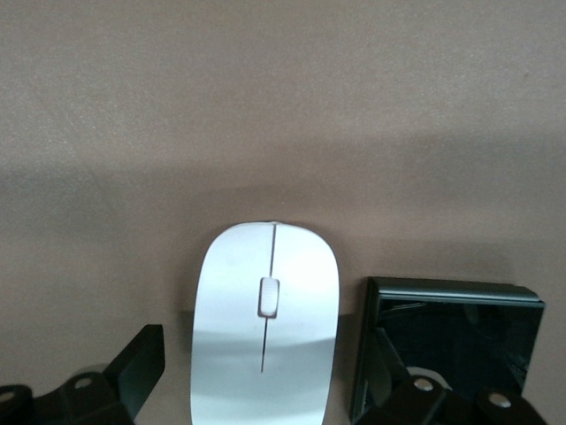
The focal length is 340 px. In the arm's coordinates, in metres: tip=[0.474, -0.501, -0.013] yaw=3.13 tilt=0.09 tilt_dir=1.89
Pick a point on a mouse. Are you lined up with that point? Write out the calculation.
Mouse: pixel (266, 322)
Where the gripper would land: (264, 346)
Offset right in the picture ≈ 0.003 m
Offset up in the picture ≈ 0.027 m
Picture right, in the arm's axes = (cos(yaw), sin(yaw)) = (cos(3.13), sin(3.13)) = (-1.000, 0.012)
Picture up, in the arm's axes = (-sin(yaw), cos(yaw)) = (-0.012, -1.000)
Move = offset right × picture right + offset up × picture up = 0.003 × (-1.000, 0.012) + 0.027 × (-0.012, -1.000) = (-0.003, -0.027) m
New position = tip + move = (0.474, -0.501) + (-0.003, -0.027) = (0.471, -0.528) m
Length of the move = √((-0.003)² + (-0.027)²) = 0.027 m
Lined up (within 0.02 m)? 0.027 ≥ 0.02, so no
